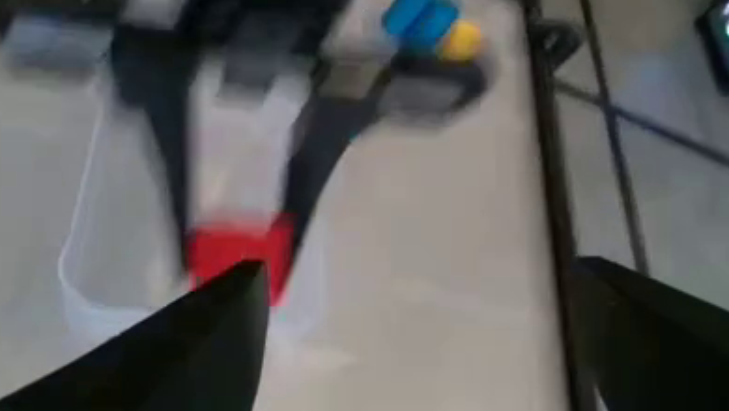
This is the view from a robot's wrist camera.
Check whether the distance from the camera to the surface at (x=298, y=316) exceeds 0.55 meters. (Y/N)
N.
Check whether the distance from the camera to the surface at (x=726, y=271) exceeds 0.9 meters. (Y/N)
Y.
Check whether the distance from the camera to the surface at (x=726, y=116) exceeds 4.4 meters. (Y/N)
N.
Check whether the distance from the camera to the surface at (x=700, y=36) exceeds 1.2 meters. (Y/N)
Y.
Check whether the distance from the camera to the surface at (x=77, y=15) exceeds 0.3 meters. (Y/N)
N.
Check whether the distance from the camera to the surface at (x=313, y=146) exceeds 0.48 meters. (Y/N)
N.
